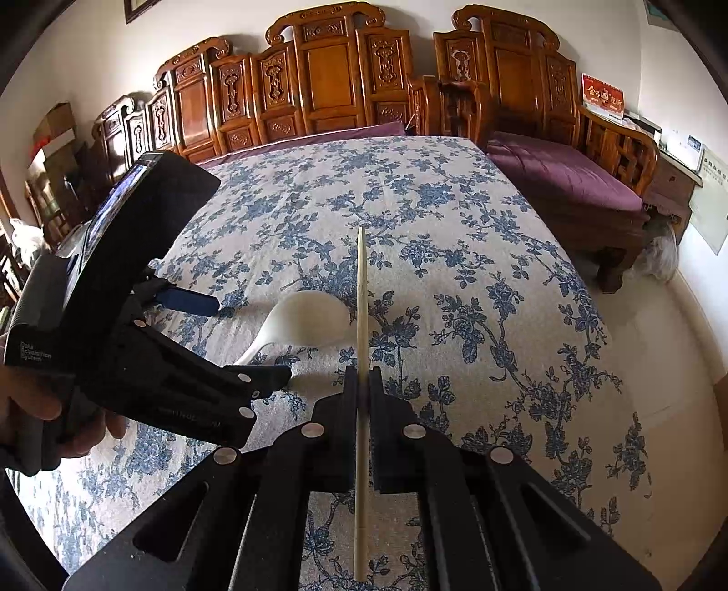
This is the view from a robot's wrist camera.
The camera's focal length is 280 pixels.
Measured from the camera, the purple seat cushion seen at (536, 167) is 23 in away.
